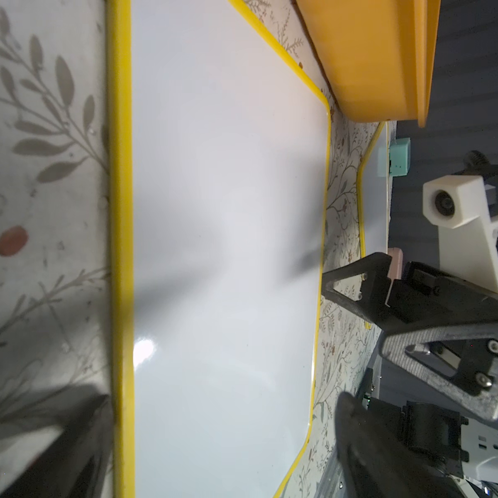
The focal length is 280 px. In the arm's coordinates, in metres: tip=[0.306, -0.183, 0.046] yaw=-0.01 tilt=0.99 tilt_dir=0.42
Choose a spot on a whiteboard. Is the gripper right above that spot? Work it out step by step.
Whiteboard: at (228, 132)
Going straight down, the gripper lands at: (157, 375)
Gap right in the image ≈ 0.047 m
Gap up in the image ≈ 0.099 m
Image right, in the arm's axes = (cos(yaw), sin(yaw)) = (cos(-0.01), sin(-0.01)) = (1.000, -0.010)
Image up, in the arm's axes = (-sin(yaw), cos(yaw)) = (0.010, 1.000)
Move = gap right × image right + gap up × image up = 0.047 × (1.000, -0.010) + 0.099 × (0.010, 1.000) = (0.048, 0.099) m
Goal = tip + move = (0.306, -0.183) + (0.048, 0.099) = (0.354, -0.084) m
Length of the move = √(0.048² + 0.099²) = 0.110 m
Lined up (within 0.02 m)? 0.110 ≥ 0.02, so no
